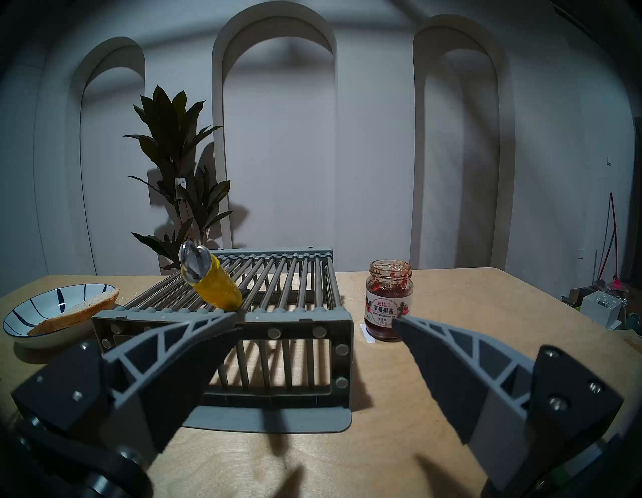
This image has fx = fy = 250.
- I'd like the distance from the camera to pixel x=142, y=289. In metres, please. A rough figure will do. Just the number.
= 0.5
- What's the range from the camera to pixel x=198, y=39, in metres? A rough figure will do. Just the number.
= 1.3
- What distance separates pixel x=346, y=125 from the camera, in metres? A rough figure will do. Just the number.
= 1.5
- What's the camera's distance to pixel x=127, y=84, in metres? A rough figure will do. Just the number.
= 1.5
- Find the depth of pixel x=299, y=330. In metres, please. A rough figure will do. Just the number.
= 0.2
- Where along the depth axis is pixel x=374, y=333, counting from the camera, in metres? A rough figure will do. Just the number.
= 0.3
